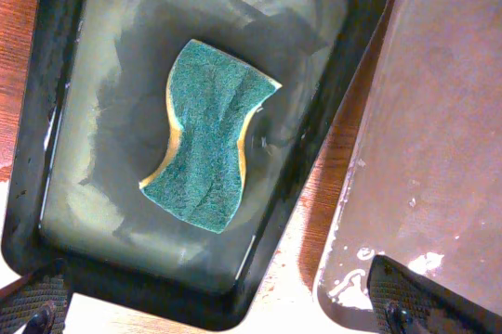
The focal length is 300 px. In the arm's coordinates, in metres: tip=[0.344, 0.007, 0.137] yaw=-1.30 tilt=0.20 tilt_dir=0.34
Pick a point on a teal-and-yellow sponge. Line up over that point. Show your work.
Teal-and-yellow sponge: at (206, 139)
Spot straight below the gripper: (223, 173)
Offset right in the picture ≈ -0.011 m
Offset up in the picture ≈ 0.023 m
Picture right, in the arm's axes = (cos(yaw), sin(yaw)) = (cos(-1.30), sin(-1.30)) = (0.267, -0.964)
Picture up, in the arm's axes = (-sin(yaw), cos(yaw)) = (0.964, 0.267)
Move = offset right × picture right + offset up × picture up = -0.011 × (0.267, -0.964) + 0.023 × (0.964, 0.267) = (0.019, 0.017) m
Goal = tip + move = (0.344, 0.007) + (0.019, 0.017) = (0.363, 0.024) m
Length of the move = √(0.019² + 0.017²) = 0.025 m
Lined up before moving (within 0.02 m)? 0.025 ≥ 0.02, so no
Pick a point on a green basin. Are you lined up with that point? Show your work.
Green basin: at (54, 139)
Spot straight below the gripper: (223, 173)
Offset right in the picture ≈ -0.130 m
Offset up in the picture ≈ 0.018 m
Picture right, in the arm's axes = (cos(yaw), sin(yaw)) = (cos(-1.30), sin(-1.30)) = (0.267, -0.964)
Picture up, in the arm's axes = (-sin(yaw), cos(yaw)) = (0.964, 0.267)
Move = offset right × picture right + offset up × picture up = -0.130 × (0.267, -0.964) + 0.018 × (0.964, 0.267) = (-0.017, 0.130) m
Goal = tip + move = (0.344, 0.007) + (-0.017, 0.130) = (0.327, 0.137) m
Length of the move = √((-0.017)² + 0.130²) = 0.131 m
Lined up (within 0.02 m)? 0.131 ≥ 0.02, so no
